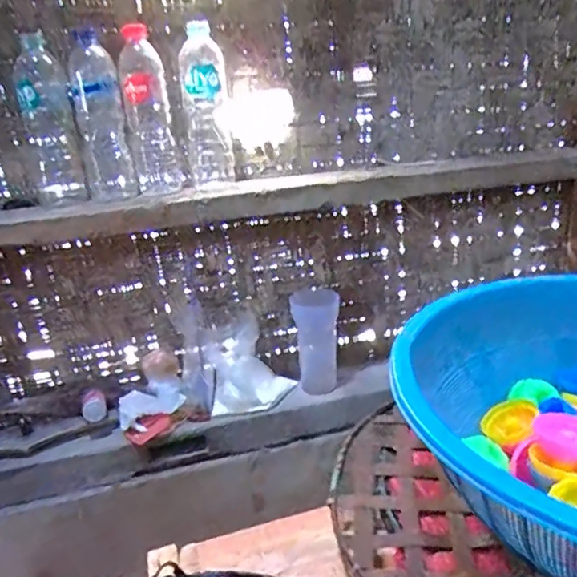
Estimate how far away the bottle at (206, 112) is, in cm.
79.9
